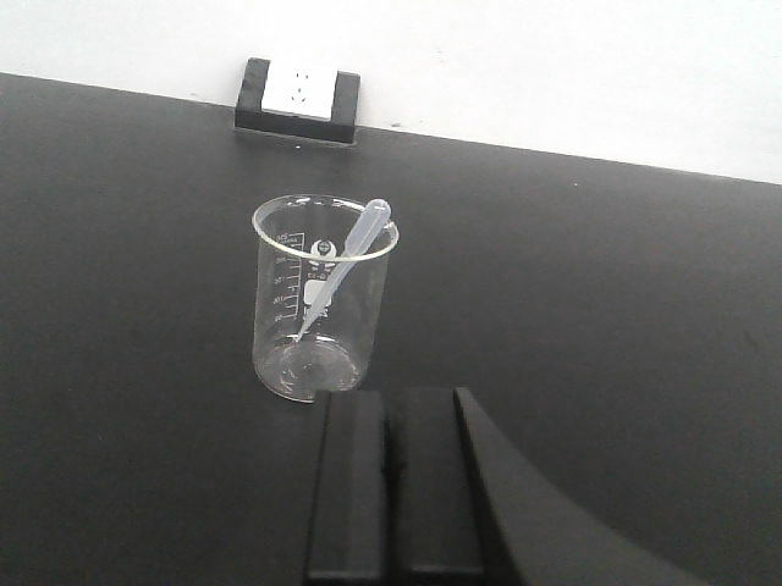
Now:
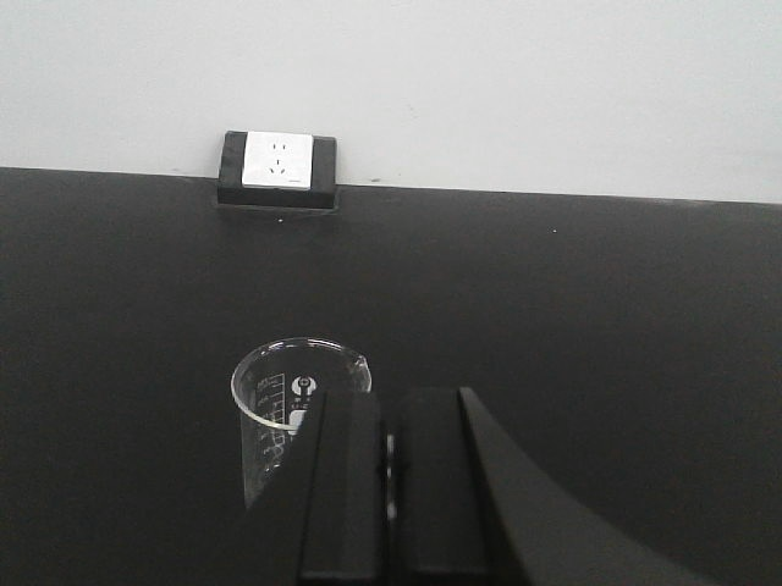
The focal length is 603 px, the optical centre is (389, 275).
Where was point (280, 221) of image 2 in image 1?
[297, 148]
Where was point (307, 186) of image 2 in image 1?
[327, 117]
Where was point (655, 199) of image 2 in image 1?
[677, 170]
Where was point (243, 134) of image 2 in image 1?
[266, 62]
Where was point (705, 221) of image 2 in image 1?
[727, 193]
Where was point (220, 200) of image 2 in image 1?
[238, 124]
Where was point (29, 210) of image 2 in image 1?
[43, 112]
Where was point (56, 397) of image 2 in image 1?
[59, 261]
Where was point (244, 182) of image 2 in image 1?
[264, 106]
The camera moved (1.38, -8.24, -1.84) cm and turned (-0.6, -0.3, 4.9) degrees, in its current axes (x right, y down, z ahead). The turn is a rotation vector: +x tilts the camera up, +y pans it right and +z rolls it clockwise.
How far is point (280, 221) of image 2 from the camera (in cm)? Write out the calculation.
Match in image 1: (297, 148)
Lens distortion: small
With the camera's turn undone = (297, 148) rotated by (0.6, 0.3, -4.9) degrees = (289, 150)
Disparity in y = 150 - 221 = -71 px
Pixels from centre = 150 - 275 = -125 px
Depth = (focal length × move down - pixels from centre × move ahead) / disparity = (603 × (-8.24) - (-125) × (-1.84)) / (-71) = (-4968.72 - 230) / (-71) = -5198.72 / (-71) = 73.2 cm
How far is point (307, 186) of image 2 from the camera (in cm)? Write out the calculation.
Match in image 1: (327, 117)
Lens distortion: small
With the camera's turn undone = (327, 117) rotated by (0.6, 0.3, -4.9) degrees = (316, 116)
Disparity in y = 116 - 186 = -70 px
Pixels from centre = 116 - 275 = -159 px
Depth = (focal length × move down - pixels from centre × move ahead) / disparity = (603 × (-8.24) - (-159) × (-1.84)) / (-70) = (-4968.72 - 292.56) / (-70) = -5261.28 / (-70) = 75.2 cm
